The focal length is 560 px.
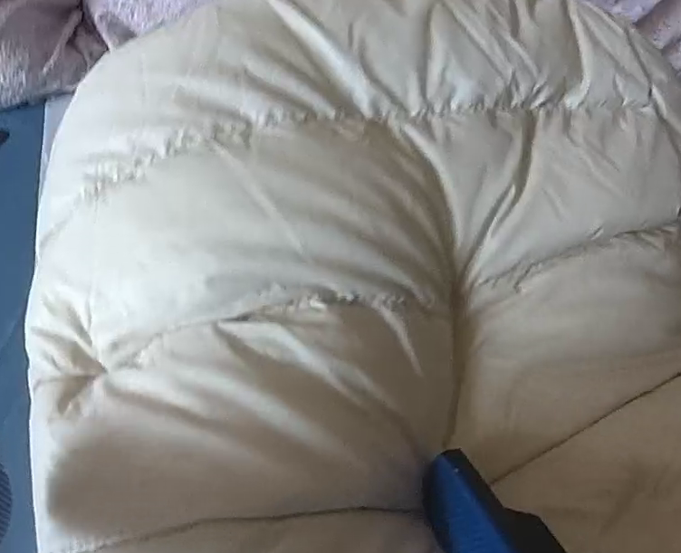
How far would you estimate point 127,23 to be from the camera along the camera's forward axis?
318mm

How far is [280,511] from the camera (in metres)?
0.098

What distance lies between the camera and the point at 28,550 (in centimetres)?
14.3

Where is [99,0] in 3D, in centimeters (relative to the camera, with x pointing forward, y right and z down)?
(31.0, -14.8, -18.6)

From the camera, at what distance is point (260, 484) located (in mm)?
98

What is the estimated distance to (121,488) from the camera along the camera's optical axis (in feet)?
0.321

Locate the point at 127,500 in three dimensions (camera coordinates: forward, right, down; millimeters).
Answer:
(96, -40, 44)

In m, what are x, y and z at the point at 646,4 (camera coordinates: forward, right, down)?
(0.392, 0.280, -0.235)

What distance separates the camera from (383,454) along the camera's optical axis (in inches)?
4.30

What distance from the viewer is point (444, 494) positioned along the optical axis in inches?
4.12

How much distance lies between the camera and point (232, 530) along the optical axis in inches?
3.69

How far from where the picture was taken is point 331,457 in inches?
4.06
